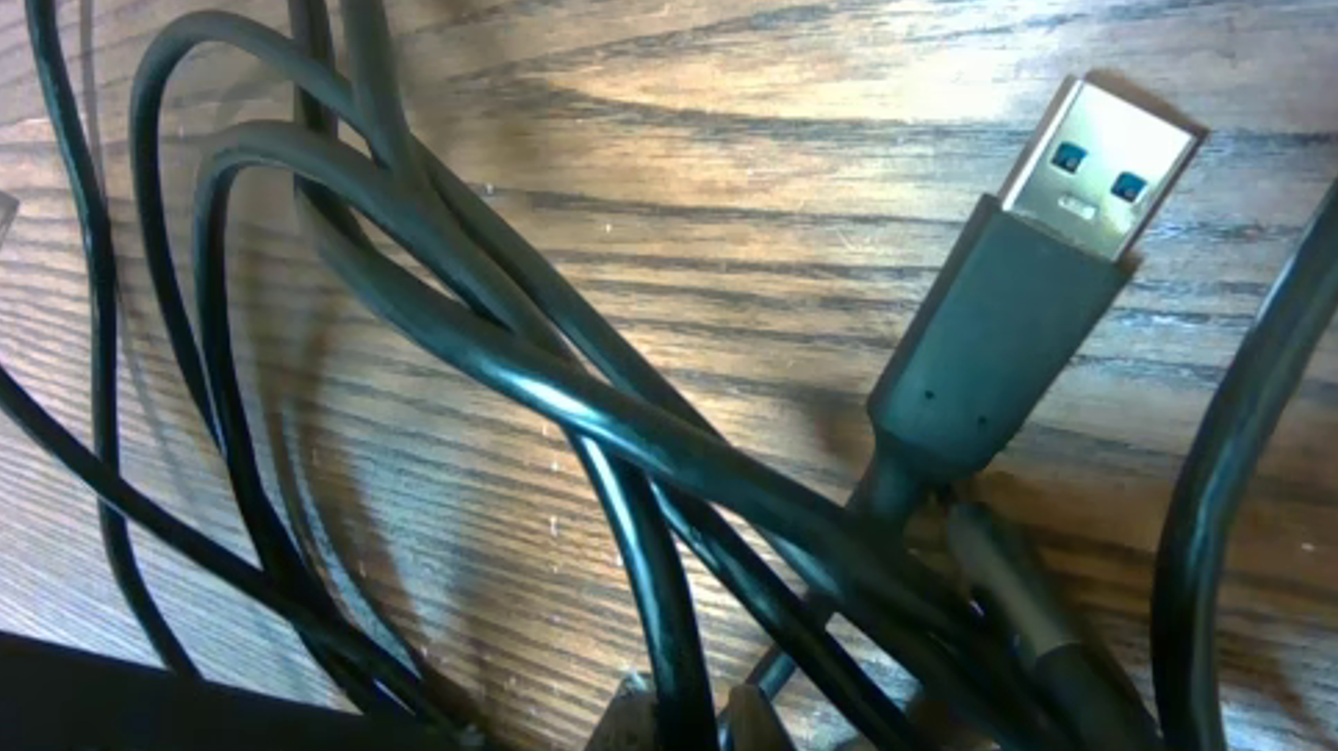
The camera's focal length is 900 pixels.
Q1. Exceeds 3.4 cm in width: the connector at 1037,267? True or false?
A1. false

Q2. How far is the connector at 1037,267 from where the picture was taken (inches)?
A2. 3.5 in

